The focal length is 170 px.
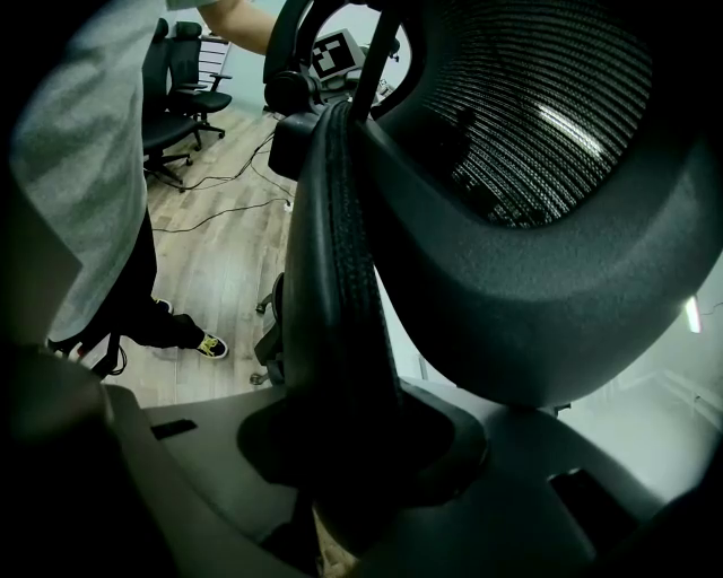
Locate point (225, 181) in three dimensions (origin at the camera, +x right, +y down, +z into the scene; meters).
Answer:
(-1.140, -0.894, 1.042)

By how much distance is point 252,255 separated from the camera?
989mm

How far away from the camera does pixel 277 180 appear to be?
4.516ft

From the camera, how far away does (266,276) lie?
3.288 ft

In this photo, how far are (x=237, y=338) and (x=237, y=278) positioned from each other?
35.4 cm

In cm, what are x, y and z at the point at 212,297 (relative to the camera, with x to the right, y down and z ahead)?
(-82.0, 4.6, 75.5)

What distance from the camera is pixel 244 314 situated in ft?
2.751

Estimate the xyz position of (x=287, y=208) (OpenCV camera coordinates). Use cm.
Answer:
(-64.9, -69.4, 131.4)

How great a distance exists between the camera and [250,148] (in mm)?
1328

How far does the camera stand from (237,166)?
116.2 cm

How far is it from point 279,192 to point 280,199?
0.305 ft

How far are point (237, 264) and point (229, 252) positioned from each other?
0.103 metres

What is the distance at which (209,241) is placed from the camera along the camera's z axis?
0.840 m

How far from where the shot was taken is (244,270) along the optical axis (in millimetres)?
925

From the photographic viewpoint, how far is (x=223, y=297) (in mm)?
792
